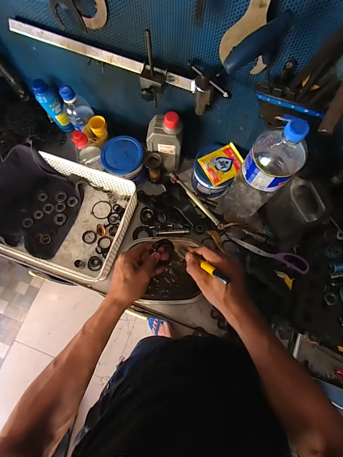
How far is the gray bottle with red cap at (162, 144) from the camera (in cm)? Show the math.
Edges: (173, 111), (167, 170)
Actual span ≈ 14.2 cm
Span in pixels = √((173 - 167)² + (170 - 111)²) = 59 px
Focal length ≈ 230 px
Distance = focal length × actual span / span in pixels = 230 × 14.2 / 59 = 55.4 cm
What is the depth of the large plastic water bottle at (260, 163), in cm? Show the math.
Edges: (221, 209), (308, 124)
Actual span ≈ 24.9 cm
Span in pixels = √((308 - 221)² + (209 - 124)²) = 122 px
Distance = focal length × actual span / span in pixels = 230 × 24.9 / 122 = 46.9 cm
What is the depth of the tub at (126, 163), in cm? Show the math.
Edges: (135, 139), (136, 185)
Actual span ≈ 11.8 cm
Span in pixels = √((136 - 135)² + (185 - 139)²) = 46 px
Distance = focal length × actual span / span in pixels = 230 × 11.8 / 46 = 59.0 cm
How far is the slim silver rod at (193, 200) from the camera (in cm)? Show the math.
Edges: (170, 173), (223, 228)
Actual span ≈ 19.8 cm
Span in pixels = √((223 - 170)² + (228 - 173)²) = 76 px
Distance = focal length × actual span / span in pixels = 230 × 19.8 / 76 = 59.9 cm
